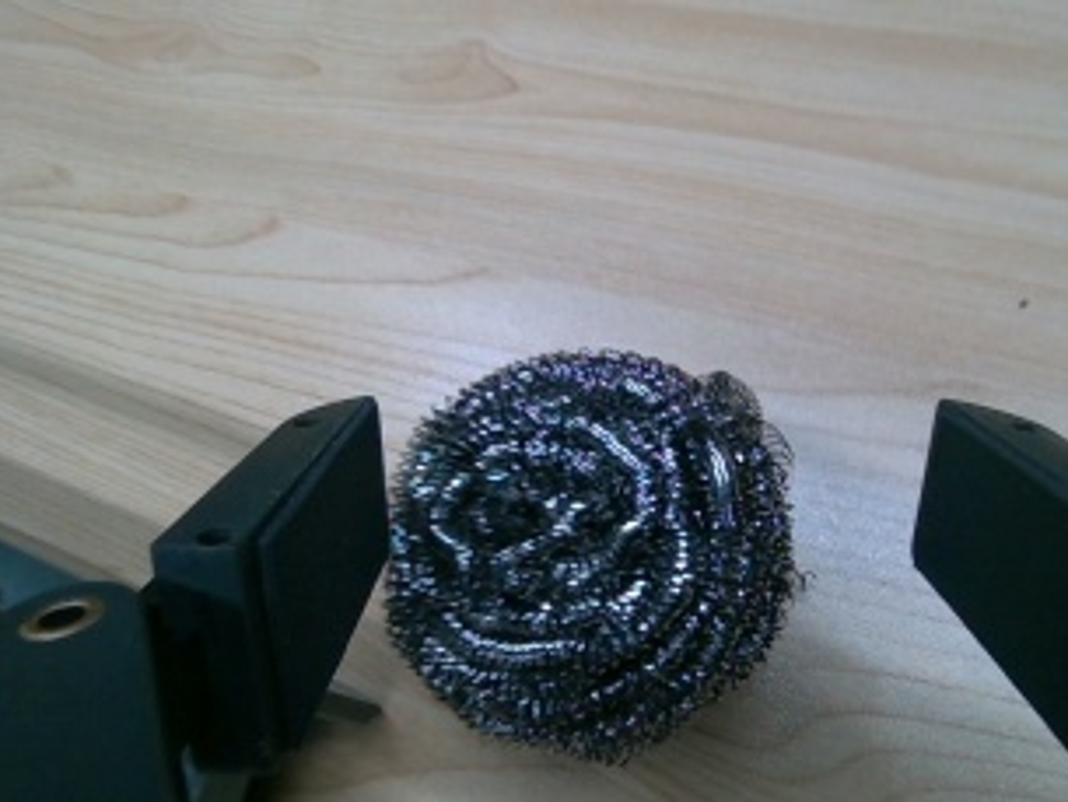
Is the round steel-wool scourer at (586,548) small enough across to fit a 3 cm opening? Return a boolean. false
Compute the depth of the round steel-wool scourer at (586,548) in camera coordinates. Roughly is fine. Around 0.11 m.
